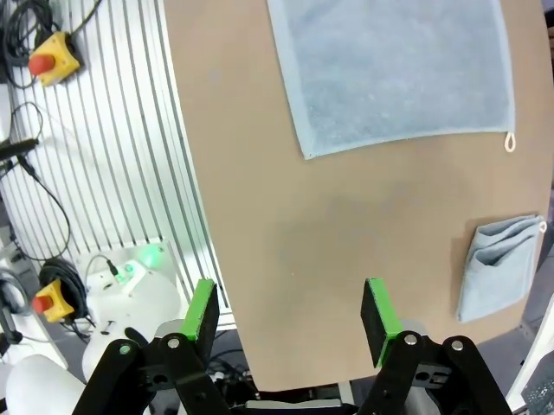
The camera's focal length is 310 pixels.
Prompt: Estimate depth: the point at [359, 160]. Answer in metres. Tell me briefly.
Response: The estimated depth of the point at [359, 160] from the camera is 0.392m.

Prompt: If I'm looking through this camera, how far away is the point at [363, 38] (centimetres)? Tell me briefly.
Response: The distance from the camera to the point at [363, 38] is 33.6cm.

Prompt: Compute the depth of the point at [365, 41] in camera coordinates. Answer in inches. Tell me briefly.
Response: The point at [365, 41] has a depth from the camera of 13.3in.

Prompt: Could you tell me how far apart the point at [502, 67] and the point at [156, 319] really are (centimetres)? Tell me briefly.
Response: As the crow flies, the point at [502, 67] to the point at [156, 319] is 70.3cm.

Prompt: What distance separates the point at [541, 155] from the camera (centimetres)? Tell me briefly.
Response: The point at [541, 155] sits 39.3cm from the camera.

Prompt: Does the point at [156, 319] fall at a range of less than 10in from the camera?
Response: No.

